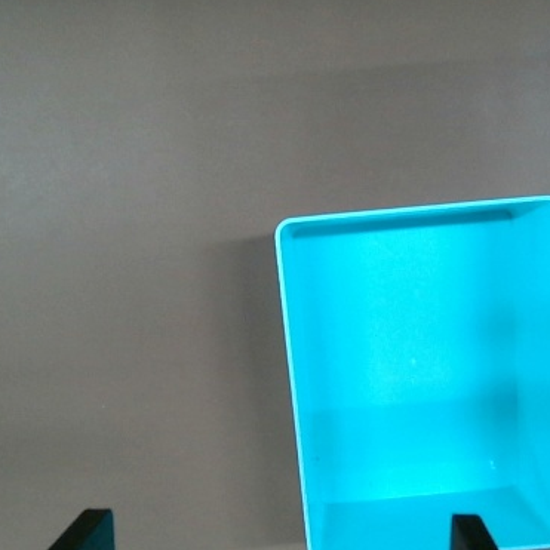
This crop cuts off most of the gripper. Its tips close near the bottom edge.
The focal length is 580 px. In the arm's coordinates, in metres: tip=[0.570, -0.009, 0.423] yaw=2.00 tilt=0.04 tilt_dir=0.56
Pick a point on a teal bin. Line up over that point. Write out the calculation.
Teal bin: pixel (426, 312)
Spot straight below the gripper: (308, 309)
Gap right in the image ≈ 0.121 m
Gap up in the image ≈ -0.005 m
Image right, in the arm's axes = (cos(yaw), sin(yaw)) = (cos(2.00), sin(2.00)) = (-0.416, 0.909)
Image up, in the arm's axes = (-sin(yaw), cos(yaw)) = (-0.909, -0.416)
Move = gap right × image right + gap up × image up = 0.121 × (-0.416, 0.909) + (-0.005) × (-0.909, -0.416) = (-0.046, 0.112) m
Goal = tip + move = (0.570, -0.009) + (-0.046, 0.112) = (0.524, 0.103) m
Length of the move = √((-0.046)² + 0.112²) = 0.121 m
Lined up to begin with (within 0.02 m)? 0.121 ≥ 0.02, so no
